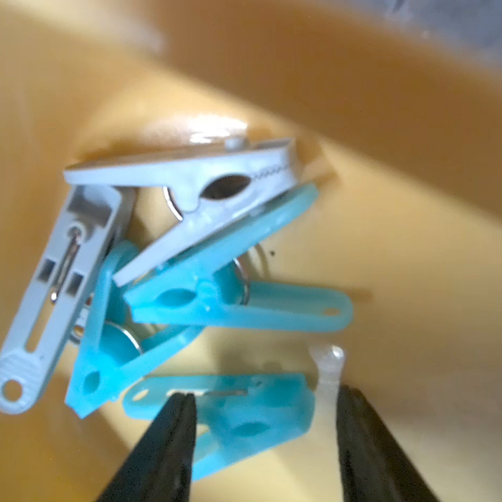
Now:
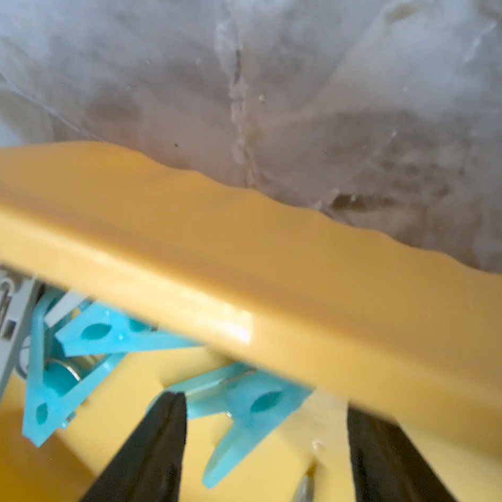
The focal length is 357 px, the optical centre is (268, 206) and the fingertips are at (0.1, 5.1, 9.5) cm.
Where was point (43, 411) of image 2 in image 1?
[93, 380]
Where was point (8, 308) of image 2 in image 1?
[74, 258]
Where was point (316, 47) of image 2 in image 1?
out of view
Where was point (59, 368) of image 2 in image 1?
[117, 334]
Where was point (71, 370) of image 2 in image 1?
[130, 337]
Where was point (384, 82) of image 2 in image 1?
out of view
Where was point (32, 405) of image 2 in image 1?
[81, 372]
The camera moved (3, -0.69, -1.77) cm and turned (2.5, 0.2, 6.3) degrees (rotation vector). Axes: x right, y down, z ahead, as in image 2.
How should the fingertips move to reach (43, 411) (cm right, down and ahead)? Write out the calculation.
In image 1: (93, 380)
Lens distortion: small
Corrected for the turn = (93, 380) rotated by (-2.5, -0.2, -6.3) degrees = (109, 419)
Disparity in x = 109 − 43 = 66 px
Pixels from centre = 109 − 268 = -159 px
Depth = (focal length × move right − pixels from centre × move ahead) / disparity = (357 × 3 − (-159) × (-1.77)) / 66 = (1071 − 281.43) / 66 = 789.57 / 66 = 12.0 cm
Right of the camera ≈ -7.6 cm
Down from the camera ≈ 6.4 cm
From the fingertips = (right, down, depth) − fingertips = (-7.6, 6.4, 12.0) − (0.1, 5.1, 9.5) = (-7.7, 1.3, 2.5) cm
Would closing now pinch that exact spot? no
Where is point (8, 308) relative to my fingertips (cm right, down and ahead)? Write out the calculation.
In image 1: (74, 258)
Lens distortion: small
Corrected for the turn = (74, 258) rotated by (-2.5, -0.2, -6.3) degrees = (79, 295)
Disparity in x = 79 − 8 = 71 px
Pixels from centre = 79 − 268 = -189 px
Depth = (focal length × move right − pixels from centre × move ahead) / disparity = (357 × 3 − (-189) × (-1.77)) / 71 = (1071 − 334.53) / 71 = 736.47 / 71 = 10.4 cm
Right of the camera ≈ -7.6 cm
Down from the camera ≈ 2.8 cm
From the fingertips = (right, down, depth) − fingertips = (-7.6, 2.8, 10.4) − (0.1, 5.1, 9.5) = (-7.7, -2.3, 0.9) cm
Would closing now pinch that exact spot? no
